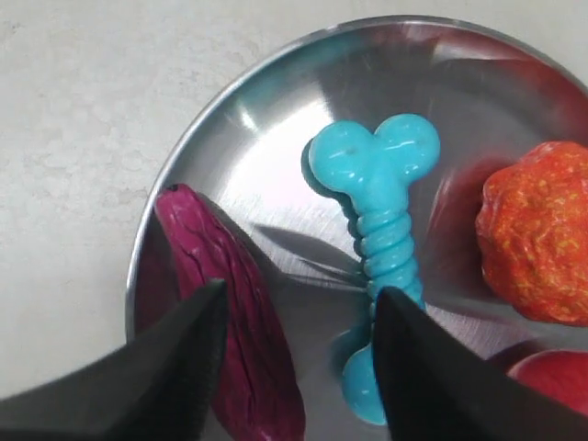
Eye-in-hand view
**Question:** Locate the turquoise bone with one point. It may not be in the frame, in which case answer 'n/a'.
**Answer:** (x=381, y=230)

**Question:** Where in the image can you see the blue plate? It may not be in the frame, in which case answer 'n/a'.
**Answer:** n/a

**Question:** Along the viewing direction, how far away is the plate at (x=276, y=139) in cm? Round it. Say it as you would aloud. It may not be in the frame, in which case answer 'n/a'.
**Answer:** Twenty-one centimetres

